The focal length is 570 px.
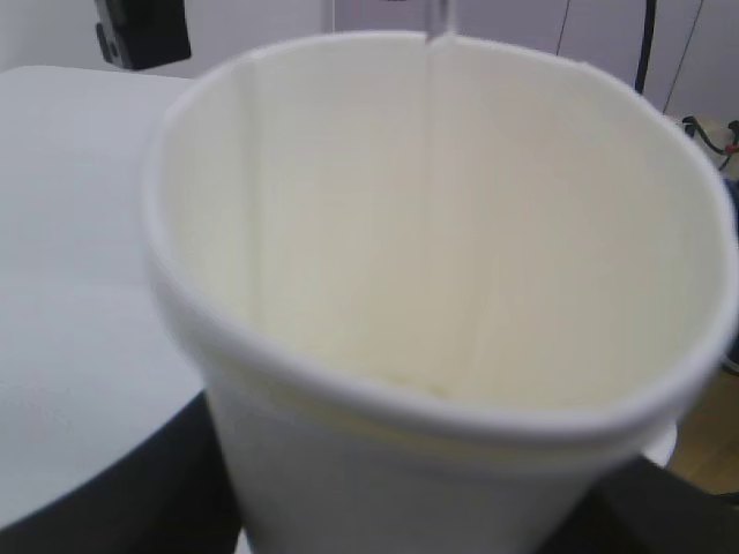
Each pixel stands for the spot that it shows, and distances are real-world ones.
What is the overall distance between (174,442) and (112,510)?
0.02 m

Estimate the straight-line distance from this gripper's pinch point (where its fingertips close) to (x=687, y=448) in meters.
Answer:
1.16

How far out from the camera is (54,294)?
315 mm

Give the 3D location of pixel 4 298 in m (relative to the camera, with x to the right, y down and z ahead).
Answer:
(-0.197, 0.022, 0.310)

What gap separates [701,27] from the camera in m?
1.58

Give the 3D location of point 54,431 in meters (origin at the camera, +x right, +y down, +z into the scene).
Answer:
(-0.132, 0.072, 0.240)

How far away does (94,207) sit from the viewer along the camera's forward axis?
0.39m

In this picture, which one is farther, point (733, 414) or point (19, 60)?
point (733, 414)

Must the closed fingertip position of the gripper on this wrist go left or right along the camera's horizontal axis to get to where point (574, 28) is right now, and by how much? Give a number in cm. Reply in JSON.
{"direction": "right", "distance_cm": 54.6}

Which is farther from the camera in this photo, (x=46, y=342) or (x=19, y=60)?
(x=19, y=60)

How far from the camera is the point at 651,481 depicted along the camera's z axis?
0.08 metres

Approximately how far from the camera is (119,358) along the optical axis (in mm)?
278

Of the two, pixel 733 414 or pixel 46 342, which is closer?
pixel 46 342

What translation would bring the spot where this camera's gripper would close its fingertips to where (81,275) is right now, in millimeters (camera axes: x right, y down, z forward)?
(-169, -22, 210)

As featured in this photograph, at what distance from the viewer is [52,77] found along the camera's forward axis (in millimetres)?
604

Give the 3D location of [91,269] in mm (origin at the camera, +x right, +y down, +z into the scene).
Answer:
(-163, 7, 335)

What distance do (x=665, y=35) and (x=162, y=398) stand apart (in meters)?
1.76

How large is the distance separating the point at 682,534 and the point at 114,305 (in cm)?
30.2

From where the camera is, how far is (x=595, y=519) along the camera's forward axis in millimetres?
69

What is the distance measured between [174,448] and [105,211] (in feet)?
1.13

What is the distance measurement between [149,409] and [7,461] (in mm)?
55

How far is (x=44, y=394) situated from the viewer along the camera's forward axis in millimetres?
257

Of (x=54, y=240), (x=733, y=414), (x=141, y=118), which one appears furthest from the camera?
(x=733, y=414)

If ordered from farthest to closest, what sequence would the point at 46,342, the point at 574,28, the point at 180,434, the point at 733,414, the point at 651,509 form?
the point at 574,28 > the point at 733,414 > the point at 46,342 > the point at 180,434 > the point at 651,509

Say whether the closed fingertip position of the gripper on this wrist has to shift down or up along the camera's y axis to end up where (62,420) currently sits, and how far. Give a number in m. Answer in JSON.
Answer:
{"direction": "down", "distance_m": 0.038}

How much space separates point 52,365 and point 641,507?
0.27 metres

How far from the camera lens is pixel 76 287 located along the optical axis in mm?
321
